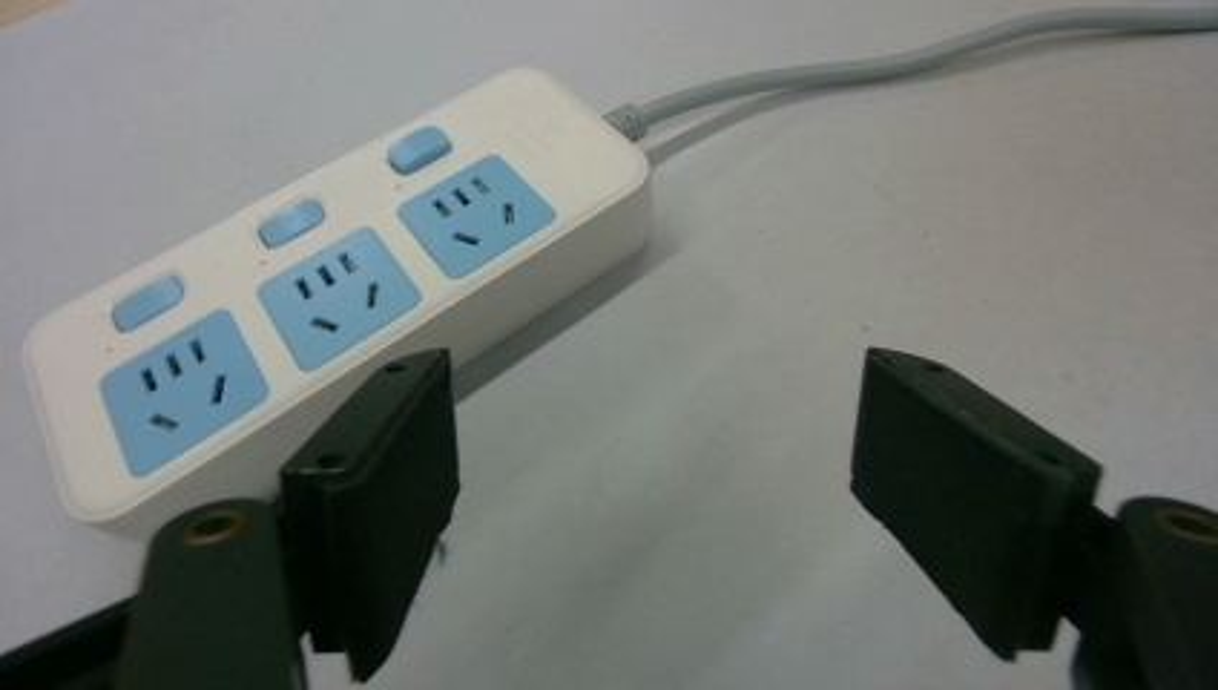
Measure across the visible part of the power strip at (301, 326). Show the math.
Real span ≈ 16.5 cm
Edges: (52, 459), (635, 149)
Span in pixels = √((635 - 52)² + (459 - 149)²) = 660 px
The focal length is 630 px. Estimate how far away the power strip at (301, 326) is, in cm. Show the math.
Distance = focal length · real span / span in pixels = 630 · 16.5 / 660 = 15.8 cm
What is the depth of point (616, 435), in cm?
16.8
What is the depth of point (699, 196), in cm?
21.0
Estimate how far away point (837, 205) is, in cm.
20.5
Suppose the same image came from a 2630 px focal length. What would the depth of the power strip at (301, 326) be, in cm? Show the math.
Distance = focal length · real span / span in pixels = 2630 · 16.5 / 660 = 65.8 cm
